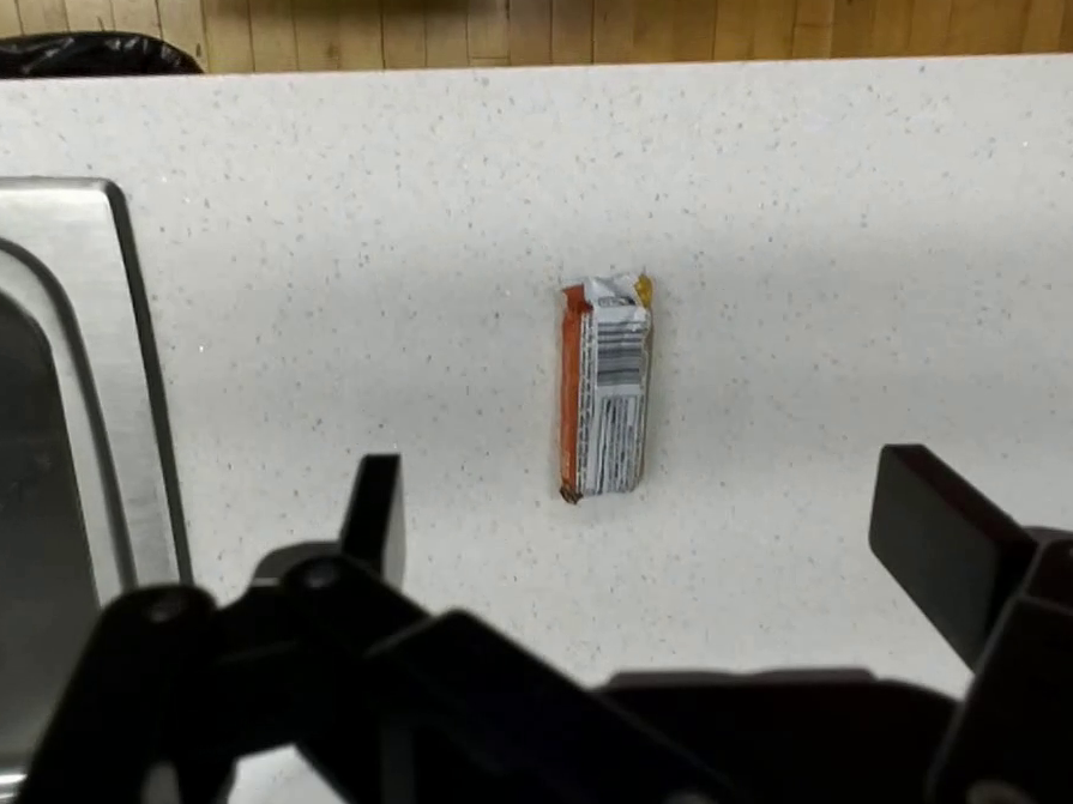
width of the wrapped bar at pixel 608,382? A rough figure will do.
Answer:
4 centimeters
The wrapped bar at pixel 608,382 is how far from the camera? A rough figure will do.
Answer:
43 centimeters
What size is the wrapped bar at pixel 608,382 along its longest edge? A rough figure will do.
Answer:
11 centimeters
